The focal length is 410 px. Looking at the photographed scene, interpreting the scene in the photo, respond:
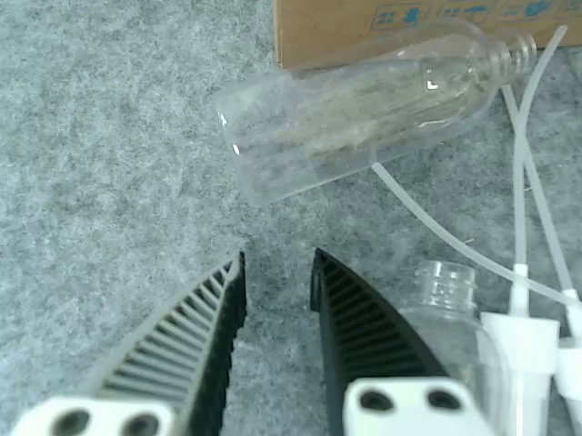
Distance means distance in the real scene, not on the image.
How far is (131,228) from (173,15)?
0.10 meters

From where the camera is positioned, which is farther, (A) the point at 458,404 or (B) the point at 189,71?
(B) the point at 189,71

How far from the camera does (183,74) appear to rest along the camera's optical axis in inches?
7.35

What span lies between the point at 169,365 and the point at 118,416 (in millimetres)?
18

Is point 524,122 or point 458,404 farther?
point 524,122

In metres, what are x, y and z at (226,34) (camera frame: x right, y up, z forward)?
(-0.029, 0.087, 0.190)

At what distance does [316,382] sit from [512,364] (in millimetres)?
70

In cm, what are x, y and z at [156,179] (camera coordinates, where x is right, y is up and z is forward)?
(-5.8, 1.9, 17.7)

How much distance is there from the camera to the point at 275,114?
165 mm

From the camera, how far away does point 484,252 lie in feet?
0.54

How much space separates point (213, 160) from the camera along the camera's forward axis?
0.18 m

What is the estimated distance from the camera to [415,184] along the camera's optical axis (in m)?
0.17

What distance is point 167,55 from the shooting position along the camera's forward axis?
0.620 ft

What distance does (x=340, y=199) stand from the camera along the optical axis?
171mm

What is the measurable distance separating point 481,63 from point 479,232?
68mm

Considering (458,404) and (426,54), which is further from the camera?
(426,54)

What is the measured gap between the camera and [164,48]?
0.623ft
